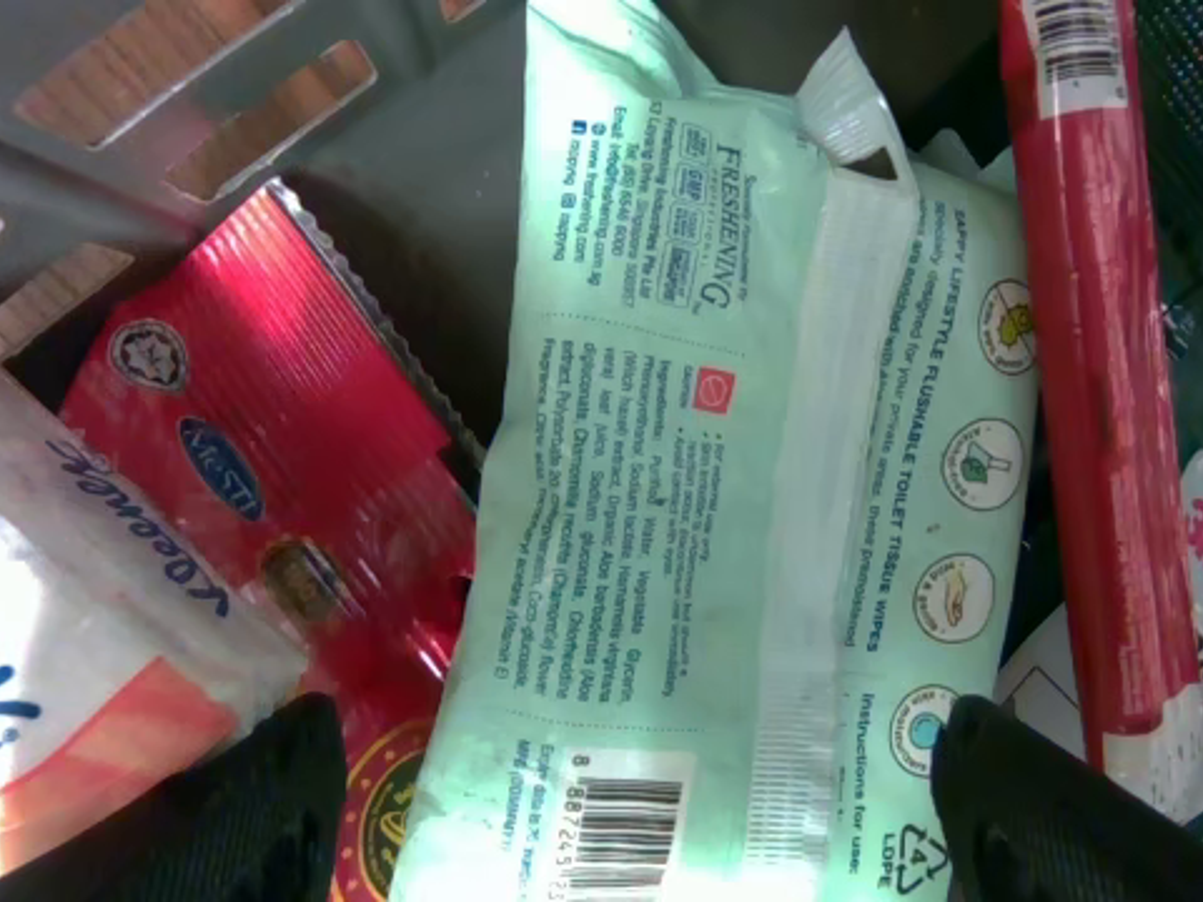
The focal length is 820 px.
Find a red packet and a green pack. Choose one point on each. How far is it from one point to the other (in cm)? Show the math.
Red packet: pixel (1068, 51), depth ≈ 9.9 cm
Green pack: pixel (630, 765), depth ≈ 9.3 cm
Offset across the image ≈ 10.1 cm
Depth offset = 9.9 − 9.3 = 0.6 cm
Distance = √(offset across the image² + depth offset²) = √(10.1² + 0.6²) = 10.1 cm
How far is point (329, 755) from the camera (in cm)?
9.6
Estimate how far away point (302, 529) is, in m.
0.10
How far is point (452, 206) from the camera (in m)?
0.11
